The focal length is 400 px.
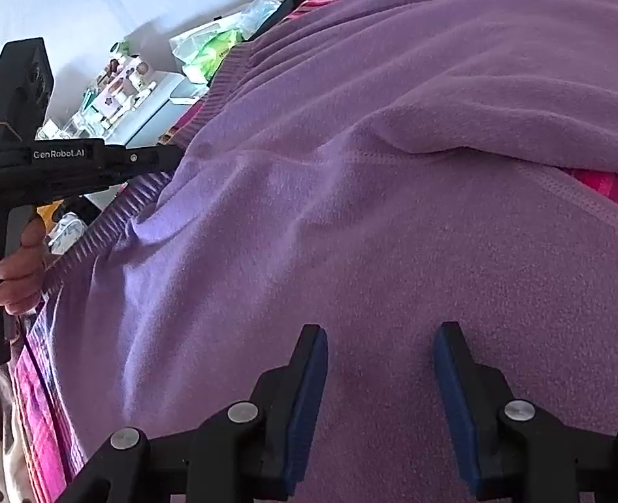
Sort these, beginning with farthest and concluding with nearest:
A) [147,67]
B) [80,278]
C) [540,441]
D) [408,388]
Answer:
1. [147,67]
2. [80,278]
3. [408,388]
4. [540,441]

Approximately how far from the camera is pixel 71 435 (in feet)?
0.643

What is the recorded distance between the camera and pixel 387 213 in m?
0.159

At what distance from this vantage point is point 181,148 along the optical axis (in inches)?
11.63

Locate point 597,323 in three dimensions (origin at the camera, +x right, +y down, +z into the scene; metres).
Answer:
(0.084, 0.023, 0.095)

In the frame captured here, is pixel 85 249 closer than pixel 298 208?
No

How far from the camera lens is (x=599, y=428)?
8.0 centimetres

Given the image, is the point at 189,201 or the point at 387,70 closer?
the point at 387,70

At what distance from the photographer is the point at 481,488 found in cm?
6.2

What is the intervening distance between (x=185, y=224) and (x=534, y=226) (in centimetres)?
18.5

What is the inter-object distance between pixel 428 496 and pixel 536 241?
0.090 m

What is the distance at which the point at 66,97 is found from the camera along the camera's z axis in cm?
115.9

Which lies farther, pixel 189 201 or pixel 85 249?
pixel 85 249

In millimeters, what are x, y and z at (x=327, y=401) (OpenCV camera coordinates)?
(5, 52, 131)

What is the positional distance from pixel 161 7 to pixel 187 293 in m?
1.437

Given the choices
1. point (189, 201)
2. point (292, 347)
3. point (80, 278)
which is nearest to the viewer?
point (292, 347)

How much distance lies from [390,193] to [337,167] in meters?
0.029

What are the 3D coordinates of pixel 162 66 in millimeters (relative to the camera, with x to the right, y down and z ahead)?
(-575, -667, 1317)

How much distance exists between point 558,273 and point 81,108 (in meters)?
1.393

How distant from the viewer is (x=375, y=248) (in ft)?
0.504

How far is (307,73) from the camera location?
246 mm

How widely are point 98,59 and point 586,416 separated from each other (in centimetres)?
154.5

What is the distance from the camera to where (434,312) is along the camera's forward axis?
128 mm
